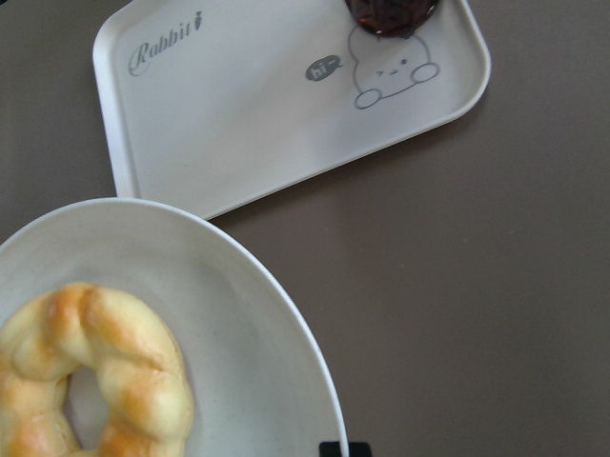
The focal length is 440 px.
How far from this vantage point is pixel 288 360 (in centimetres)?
16.8

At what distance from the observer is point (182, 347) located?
185mm

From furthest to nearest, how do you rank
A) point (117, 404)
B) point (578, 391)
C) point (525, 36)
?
1. point (525, 36)
2. point (578, 391)
3. point (117, 404)

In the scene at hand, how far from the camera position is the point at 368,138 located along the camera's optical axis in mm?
296

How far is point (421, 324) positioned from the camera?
10.67 inches

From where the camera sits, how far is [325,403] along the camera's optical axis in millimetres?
157

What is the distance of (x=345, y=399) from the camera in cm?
28.5

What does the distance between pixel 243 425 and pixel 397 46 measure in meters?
0.249

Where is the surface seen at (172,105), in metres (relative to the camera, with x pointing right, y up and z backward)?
(-0.113, 0.103, -0.370)

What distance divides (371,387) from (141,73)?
0.321m

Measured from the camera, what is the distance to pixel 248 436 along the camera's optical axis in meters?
0.177

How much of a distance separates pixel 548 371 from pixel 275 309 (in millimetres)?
169

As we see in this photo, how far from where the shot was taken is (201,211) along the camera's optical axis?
0.343m

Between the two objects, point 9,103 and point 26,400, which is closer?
point 26,400

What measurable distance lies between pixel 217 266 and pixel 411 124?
172mm

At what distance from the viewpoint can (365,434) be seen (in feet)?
0.908

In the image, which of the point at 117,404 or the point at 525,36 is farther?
the point at 525,36

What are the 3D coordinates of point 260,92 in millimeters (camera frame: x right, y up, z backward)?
(-35, 102, -336)

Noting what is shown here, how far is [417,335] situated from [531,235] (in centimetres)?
8.8

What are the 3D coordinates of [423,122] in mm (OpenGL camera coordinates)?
(75, 67, -282)

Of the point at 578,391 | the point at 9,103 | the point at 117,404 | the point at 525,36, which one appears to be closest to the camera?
the point at 117,404

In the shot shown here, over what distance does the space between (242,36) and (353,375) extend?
0.268m

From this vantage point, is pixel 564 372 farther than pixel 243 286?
Yes
